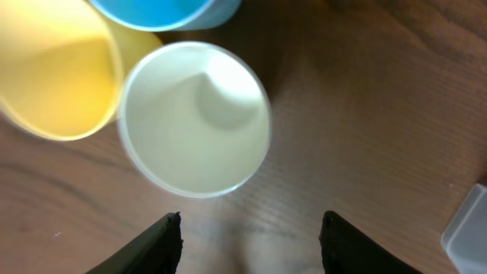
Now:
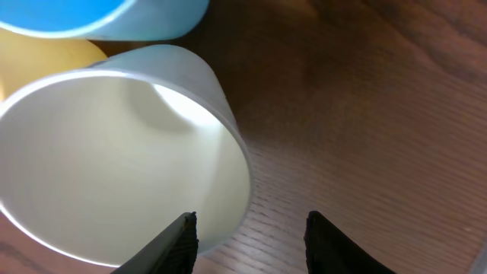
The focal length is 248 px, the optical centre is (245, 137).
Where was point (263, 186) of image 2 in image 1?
[281, 147]
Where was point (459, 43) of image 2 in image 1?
[446, 27]
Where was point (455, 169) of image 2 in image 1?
[441, 134]
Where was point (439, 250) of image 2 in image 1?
[426, 203]
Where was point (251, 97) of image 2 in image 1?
[273, 74]
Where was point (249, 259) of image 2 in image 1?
[269, 207]
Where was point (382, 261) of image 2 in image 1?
[378, 211]
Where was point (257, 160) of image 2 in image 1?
[277, 126]
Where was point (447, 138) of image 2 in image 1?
[435, 108]
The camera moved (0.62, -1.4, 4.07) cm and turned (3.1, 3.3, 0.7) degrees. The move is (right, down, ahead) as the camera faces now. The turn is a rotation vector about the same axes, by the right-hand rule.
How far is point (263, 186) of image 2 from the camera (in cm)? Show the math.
Same point in image 1: (281, 147)
Lens distortion: small
Corrected for the turn = (281, 147) rotated by (-3.1, -3.3, -0.7) degrees = (267, 160)
Shift in y = 160 - 186 = -26 px
Pixels from centre = 160 - 137 = 23 px
Depth = (focal length * move down - pixels from centre * move ahead) / shift = (248 * (-1.4) - 23 * 4.07) / (-26) = (-347.2 - 93.61) / (-26) = -440.81 / (-26) = 17.0 cm
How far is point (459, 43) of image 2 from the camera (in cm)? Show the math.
Same point in image 1: (446, 27)
Lens distortion: small
Corrected for the turn = (446, 27) rotated by (-3.1, -3.3, -0.7) degrees = (418, 45)
Shift in x = 418 - 459 = -41 px
Pixels from centre = 418 - 245 = 173 px
Depth = (focal length * move right - pixels from centre * move ahead) / shift = (248 * 0.62 - 173 * 4.07) / (-41) = (153.76 - 704.11) / (-41) = -550.35 / (-41) = 13.4 cm
